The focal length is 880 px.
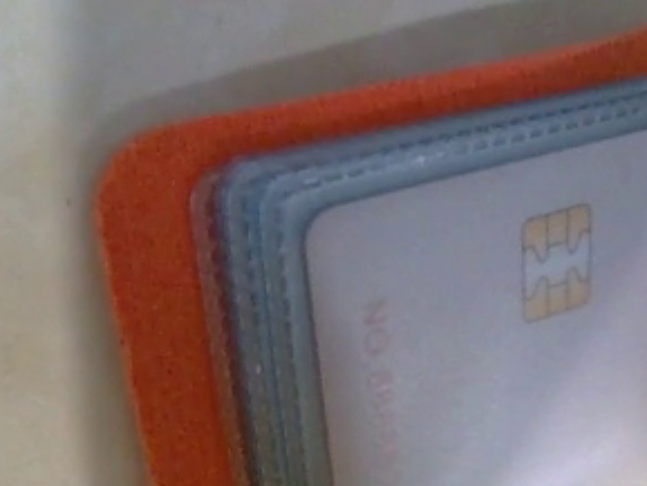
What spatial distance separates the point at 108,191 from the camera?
0.237ft

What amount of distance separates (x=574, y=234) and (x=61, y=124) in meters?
0.050

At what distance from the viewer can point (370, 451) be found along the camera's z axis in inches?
3.29

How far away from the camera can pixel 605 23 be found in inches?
4.08

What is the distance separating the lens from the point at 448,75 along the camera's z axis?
8.9 centimetres

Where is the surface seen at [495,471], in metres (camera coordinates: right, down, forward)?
(0.018, 0.024, 0.092)

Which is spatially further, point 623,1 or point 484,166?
point 623,1

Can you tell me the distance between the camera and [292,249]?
2.95 inches

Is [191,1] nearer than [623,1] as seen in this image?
Yes

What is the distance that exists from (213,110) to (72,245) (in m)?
0.017

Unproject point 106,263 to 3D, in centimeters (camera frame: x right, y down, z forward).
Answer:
(-1.8, 0.2, 7.3)

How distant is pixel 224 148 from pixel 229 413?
0.024 meters

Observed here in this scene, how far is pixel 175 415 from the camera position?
0.255 ft

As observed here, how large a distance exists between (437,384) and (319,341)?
0.047ft

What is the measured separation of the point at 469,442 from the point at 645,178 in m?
0.033

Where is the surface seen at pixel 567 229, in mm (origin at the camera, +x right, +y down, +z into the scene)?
(25, -1, 88)

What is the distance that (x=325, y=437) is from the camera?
8.2cm

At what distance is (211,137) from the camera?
75 millimetres

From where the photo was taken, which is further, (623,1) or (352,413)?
(623,1)

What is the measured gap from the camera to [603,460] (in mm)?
99
